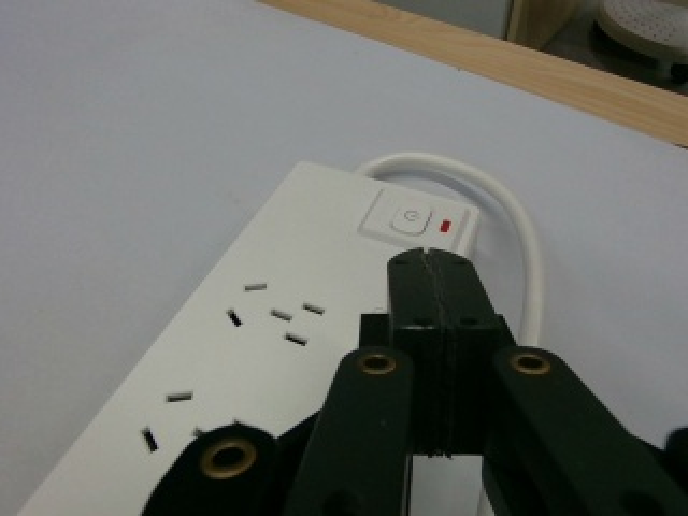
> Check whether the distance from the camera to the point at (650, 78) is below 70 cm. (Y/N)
N.
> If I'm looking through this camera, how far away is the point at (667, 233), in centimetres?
Approximately 20.3 cm.
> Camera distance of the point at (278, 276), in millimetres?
Approximately 172 mm.
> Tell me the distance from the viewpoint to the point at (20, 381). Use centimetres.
Approximately 17.9 cm.
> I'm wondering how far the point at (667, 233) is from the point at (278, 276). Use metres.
Approximately 0.177 m.
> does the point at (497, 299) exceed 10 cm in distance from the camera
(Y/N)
Y.
